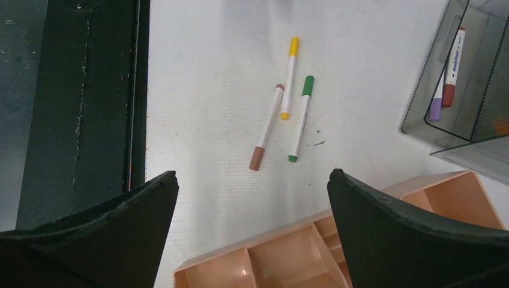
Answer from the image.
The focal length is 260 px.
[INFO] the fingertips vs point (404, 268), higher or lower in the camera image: higher
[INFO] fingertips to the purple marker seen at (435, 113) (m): 0.312
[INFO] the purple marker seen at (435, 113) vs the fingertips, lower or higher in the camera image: higher
